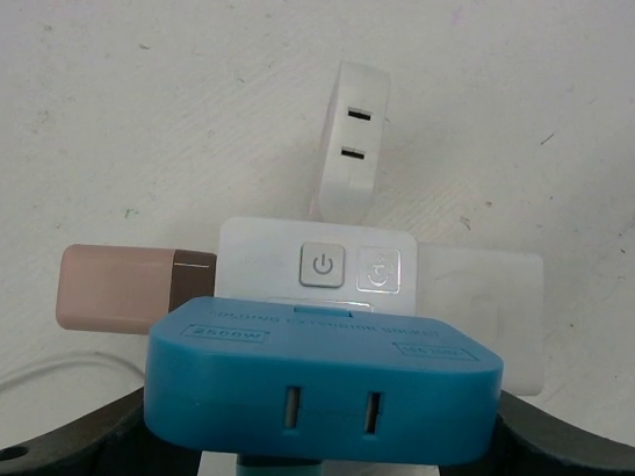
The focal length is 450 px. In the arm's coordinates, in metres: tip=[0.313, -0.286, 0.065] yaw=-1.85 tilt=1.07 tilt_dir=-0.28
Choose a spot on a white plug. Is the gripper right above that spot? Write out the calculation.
White plug: pixel (356, 110)
Where the gripper would land: (322, 357)
Gap right in the image ≈ 0.011 m
Gap up in the image ≈ 0.075 m
Image right, in the arm's axes = (cos(yaw), sin(yaw)) = (cos(-1.85), sin(-1.85)) = (-0.276, -0.961)
Image up, in the arm's axes = (-sin(yaw), cos(yaw)) = (0.961, -0.276)
Move = gap right × image right + gap up × image up = 0.011 × (-0.276, -0.961) + 0.075 × (0.961, -0.276) = (0.069, -0.031) m
New position = tip + move = (0.313, -0.286) + (0.069, -0.031) = (0.382, -0.317) m
Length of the move = √(0.069² + (-0.031)²) = 0.076 m
Lined up (within 0.02 m)? 0.076 ≥ 0.02, so no
